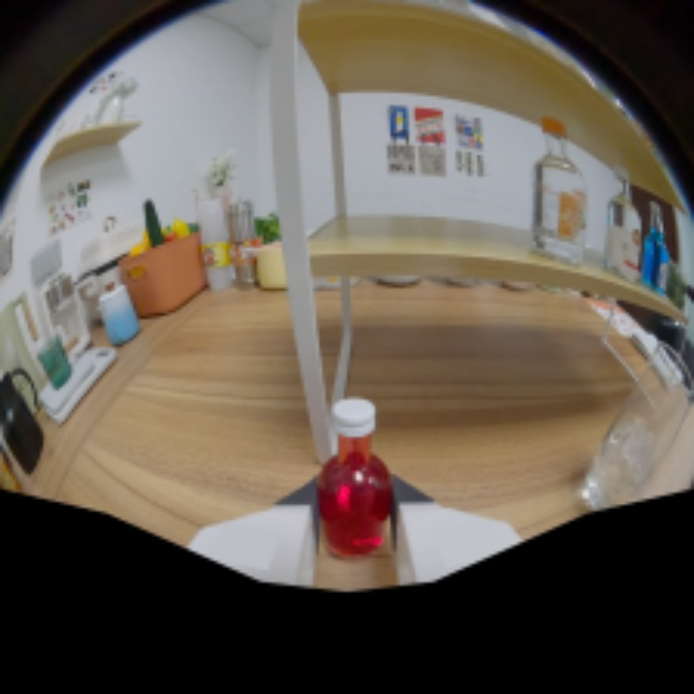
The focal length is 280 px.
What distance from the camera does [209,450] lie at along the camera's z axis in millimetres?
208

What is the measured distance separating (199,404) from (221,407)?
30 millimetres

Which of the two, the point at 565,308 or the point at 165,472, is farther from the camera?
the point at 565,308

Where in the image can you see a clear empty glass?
(624, 453)

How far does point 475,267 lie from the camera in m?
0.109

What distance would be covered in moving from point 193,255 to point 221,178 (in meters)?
0.800

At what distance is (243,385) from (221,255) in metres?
0.388

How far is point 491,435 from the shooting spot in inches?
8.23

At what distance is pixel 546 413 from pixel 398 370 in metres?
0.176

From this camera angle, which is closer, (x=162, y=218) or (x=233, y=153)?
(x=162, y=218)

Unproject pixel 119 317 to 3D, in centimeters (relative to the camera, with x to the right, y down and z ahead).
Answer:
(-43.1, -5.9, 37.0)

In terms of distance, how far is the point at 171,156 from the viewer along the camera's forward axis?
0.722 m

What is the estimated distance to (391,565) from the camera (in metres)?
0.127

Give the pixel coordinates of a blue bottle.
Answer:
(658, 249)

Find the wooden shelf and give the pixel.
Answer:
[450, 246]

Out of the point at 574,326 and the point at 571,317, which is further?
the point at 571,317

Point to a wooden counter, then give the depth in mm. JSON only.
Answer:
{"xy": [466, 388], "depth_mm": 264}

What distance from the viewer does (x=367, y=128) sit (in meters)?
1.363

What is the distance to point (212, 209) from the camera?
1.577 feet

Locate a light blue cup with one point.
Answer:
(116, 317)

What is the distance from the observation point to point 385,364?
30.9cm

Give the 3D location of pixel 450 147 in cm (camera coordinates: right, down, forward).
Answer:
(71.6, -139.8, 136.8)

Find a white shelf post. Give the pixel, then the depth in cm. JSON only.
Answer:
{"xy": [302, 233], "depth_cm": 10.6}
